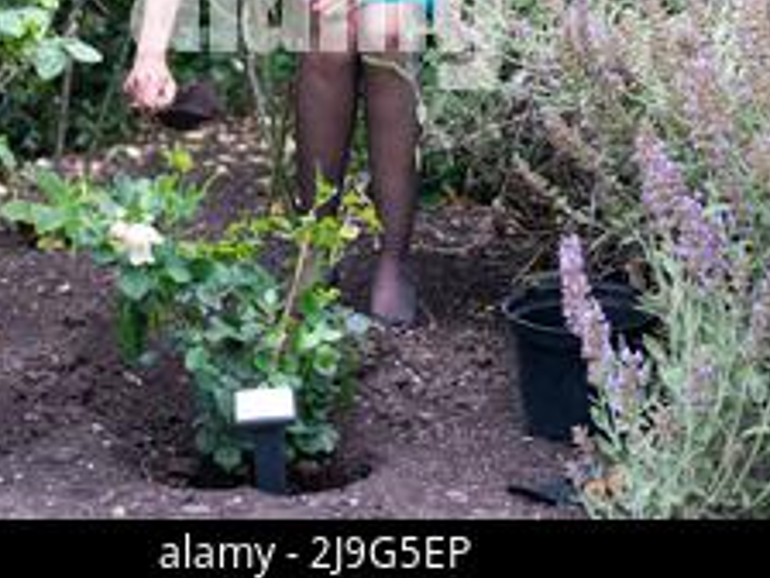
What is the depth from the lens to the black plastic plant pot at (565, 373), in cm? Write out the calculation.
Edge pixels: (554, 272), (555, 442)
Real span parallel to the image plane ≈ 25.4 cm
Span in pixels = sqrt((555 - 554)^2 + (442 - 272)^2) = 170 px
Focal length ≈ 2230 px
Distance from the camera = focal length * real span / span in pixels = 2230 * 25.4 / 170 = 333.2 cm
